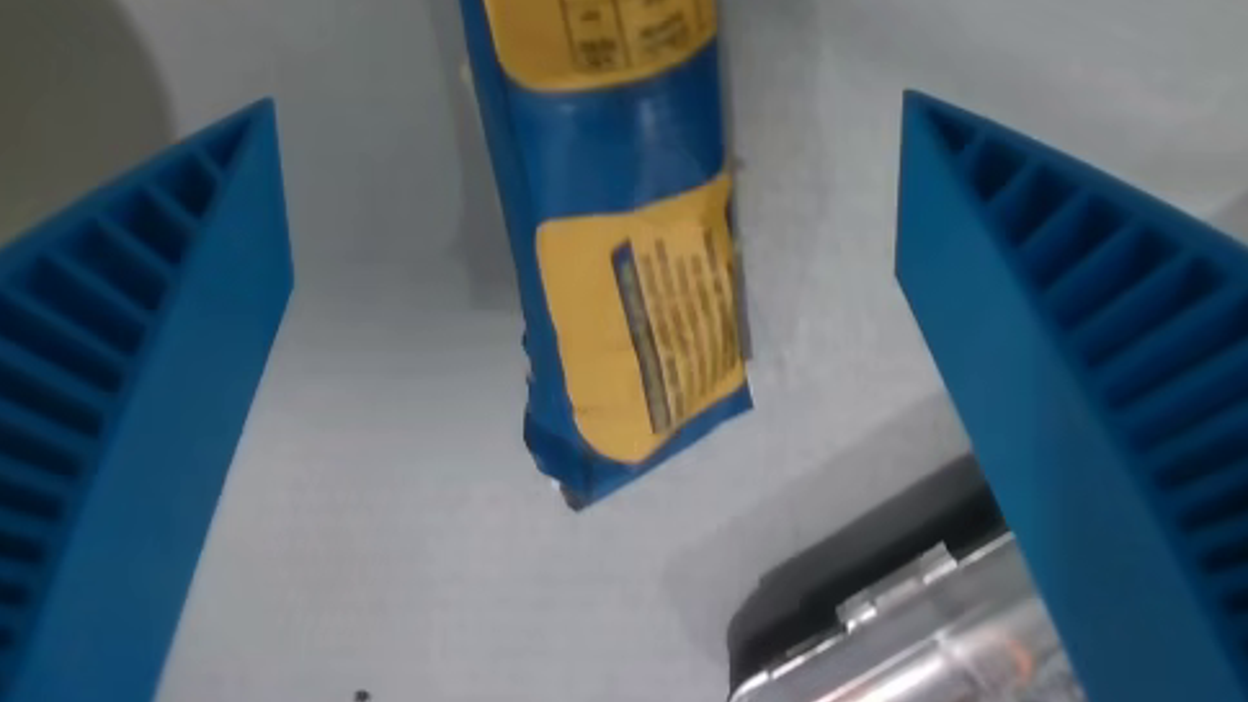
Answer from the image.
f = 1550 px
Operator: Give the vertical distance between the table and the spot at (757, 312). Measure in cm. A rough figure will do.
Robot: Its height is 0 centimetres.
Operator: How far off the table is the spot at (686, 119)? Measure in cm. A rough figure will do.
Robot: It's 3 centimetres up.
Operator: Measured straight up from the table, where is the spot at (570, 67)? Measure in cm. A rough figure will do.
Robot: It's 3 centimetres up.
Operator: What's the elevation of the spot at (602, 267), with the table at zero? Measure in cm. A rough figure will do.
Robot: It's 3 centimetres up.
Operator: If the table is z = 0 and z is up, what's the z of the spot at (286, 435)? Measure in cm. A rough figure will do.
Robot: Its height is 0 centimetres.
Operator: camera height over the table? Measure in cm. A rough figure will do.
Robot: It's 23 centimetres up.
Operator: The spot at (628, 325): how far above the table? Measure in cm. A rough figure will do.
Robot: Its height is 3 centimetres.
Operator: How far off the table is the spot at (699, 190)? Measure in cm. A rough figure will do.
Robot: Its height is 3 centimetres.
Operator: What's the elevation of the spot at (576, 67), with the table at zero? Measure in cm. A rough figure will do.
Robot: Its height is 3 centimetres.
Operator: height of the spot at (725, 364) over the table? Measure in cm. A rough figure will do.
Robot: It's 2 centimetres up.
